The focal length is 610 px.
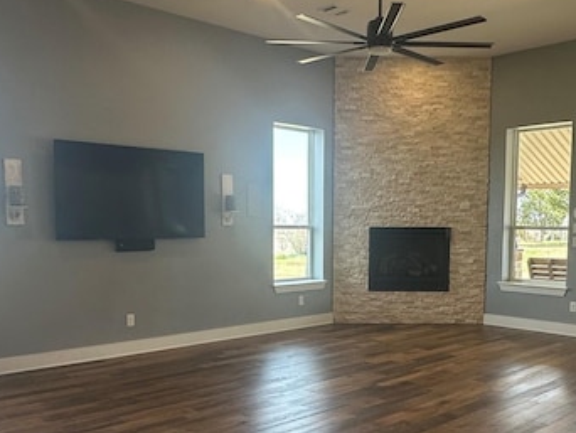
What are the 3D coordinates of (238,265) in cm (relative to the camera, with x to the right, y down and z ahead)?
(-55, 55, 675)

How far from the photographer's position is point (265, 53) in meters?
7.07

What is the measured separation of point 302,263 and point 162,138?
7.93 ft

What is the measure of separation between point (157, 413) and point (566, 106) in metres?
5.65

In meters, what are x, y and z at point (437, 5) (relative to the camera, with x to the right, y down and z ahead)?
(1.42, -1.98, 5.91)

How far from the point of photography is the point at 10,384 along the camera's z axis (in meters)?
4.74

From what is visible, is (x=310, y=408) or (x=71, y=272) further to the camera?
(x=71, y=272)

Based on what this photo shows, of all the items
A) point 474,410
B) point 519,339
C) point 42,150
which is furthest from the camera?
point 519,339

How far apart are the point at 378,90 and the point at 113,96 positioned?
3.36 metres

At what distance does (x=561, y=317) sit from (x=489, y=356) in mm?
1774

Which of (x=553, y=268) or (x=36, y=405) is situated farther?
(x=553, y=268)

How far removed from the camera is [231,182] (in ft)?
21.9

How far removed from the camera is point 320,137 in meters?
7.69

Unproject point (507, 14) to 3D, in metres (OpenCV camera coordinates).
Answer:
(2.17, -1.98, 6.12)

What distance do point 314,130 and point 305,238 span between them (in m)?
1.34

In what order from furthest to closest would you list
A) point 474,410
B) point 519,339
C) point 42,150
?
point 519,339 → point 42,150 → point 474,410

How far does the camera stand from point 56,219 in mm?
5463

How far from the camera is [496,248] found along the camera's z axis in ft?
24.9

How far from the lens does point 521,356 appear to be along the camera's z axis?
18.6 feet

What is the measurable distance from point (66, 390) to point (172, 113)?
292 centimetres

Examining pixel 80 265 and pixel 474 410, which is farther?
pixel 80 265

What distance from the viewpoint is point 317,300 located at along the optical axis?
24.8 feet

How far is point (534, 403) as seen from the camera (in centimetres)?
413
